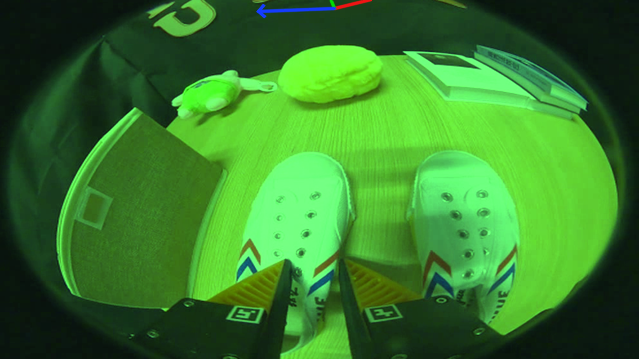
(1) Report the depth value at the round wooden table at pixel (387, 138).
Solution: 242 mm from the camera.
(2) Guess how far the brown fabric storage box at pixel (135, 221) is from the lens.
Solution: The camera is 135 mm from the brown fabric storage box at pixel (135, 221).
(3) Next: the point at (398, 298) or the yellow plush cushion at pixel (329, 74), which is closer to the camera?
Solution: Pretty sure it's the point at (398, 298).
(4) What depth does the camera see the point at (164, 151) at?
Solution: Somewhere near 175 mm.
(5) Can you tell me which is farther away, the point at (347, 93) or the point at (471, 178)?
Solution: The point at (347, 93) is farther.
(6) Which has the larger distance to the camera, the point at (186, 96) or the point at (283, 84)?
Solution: It's the point at (186, 96).
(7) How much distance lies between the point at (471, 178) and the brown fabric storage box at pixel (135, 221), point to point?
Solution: Somewhere around 287 mm.
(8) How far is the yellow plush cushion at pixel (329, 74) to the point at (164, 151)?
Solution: 213 mm
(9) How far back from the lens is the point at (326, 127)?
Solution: The camera is 281 mm from the point at (326, 127).
